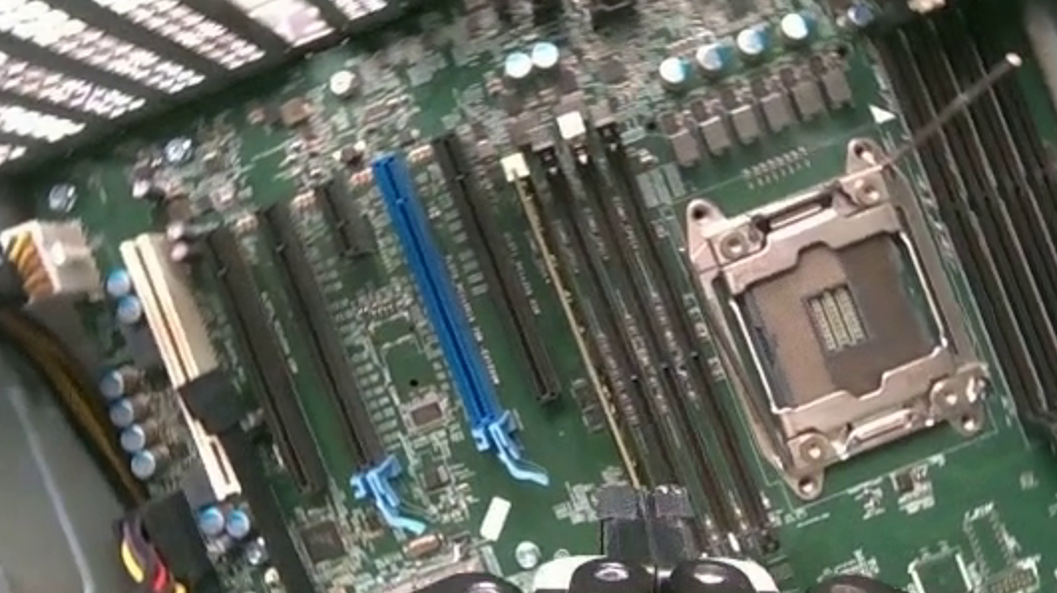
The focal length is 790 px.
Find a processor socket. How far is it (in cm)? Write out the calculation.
Location: (827, 289)
Edges: (790, 198), (884, 442)
Apparent size = √((884 − 790)² + (442 − 198)²) = 261 px
Actual size ≈ 8.3 cm
Depth = focal length × actual size / apparent size = 790 × 8.3 / 261 = 25.1 cm
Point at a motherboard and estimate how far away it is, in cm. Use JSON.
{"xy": [616, 219], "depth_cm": 25.0}
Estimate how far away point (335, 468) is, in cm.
25.6
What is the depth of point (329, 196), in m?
0.247
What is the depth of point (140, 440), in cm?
24.9
